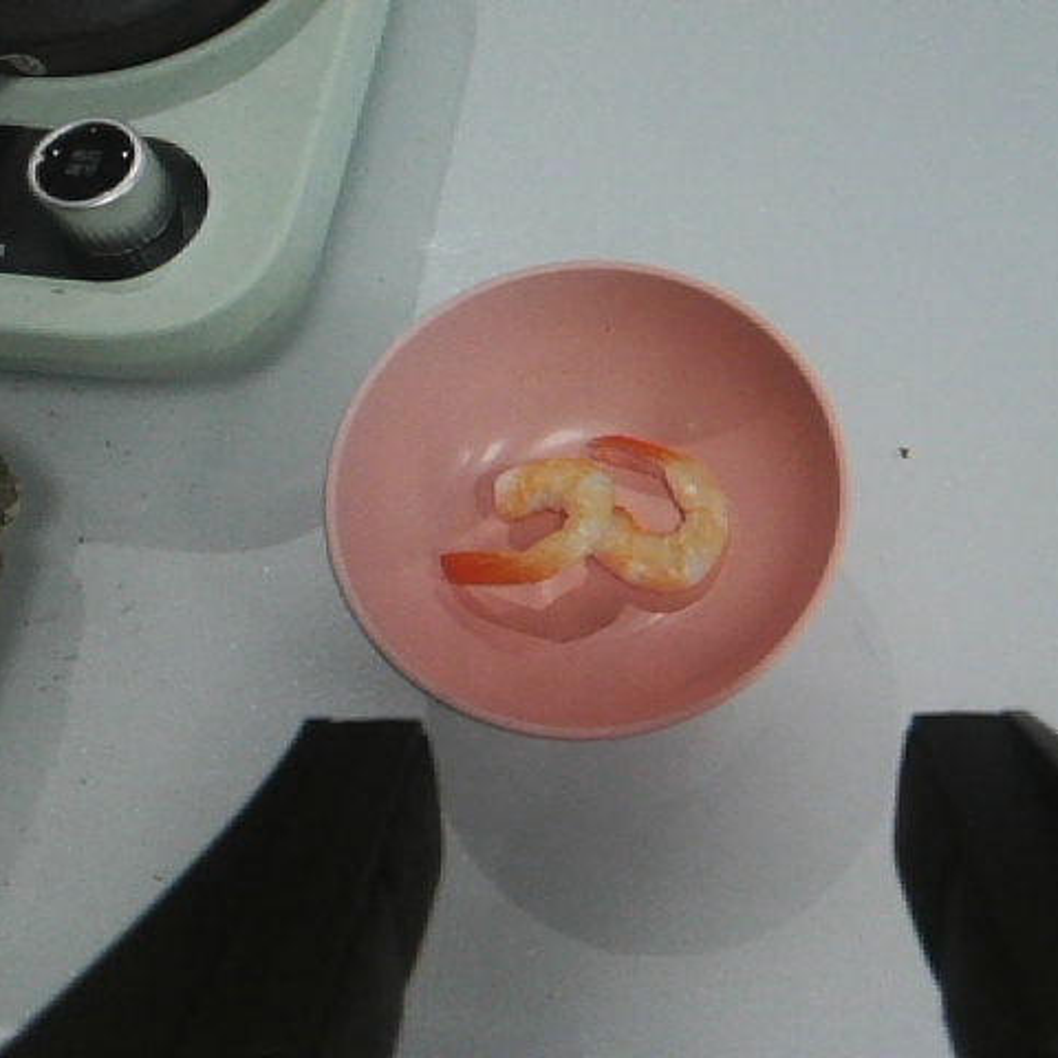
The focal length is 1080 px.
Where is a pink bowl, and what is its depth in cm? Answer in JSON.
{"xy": [549, 358], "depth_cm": 32.3}
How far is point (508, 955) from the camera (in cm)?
29.1
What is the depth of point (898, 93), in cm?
41.0
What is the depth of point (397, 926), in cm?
9.8
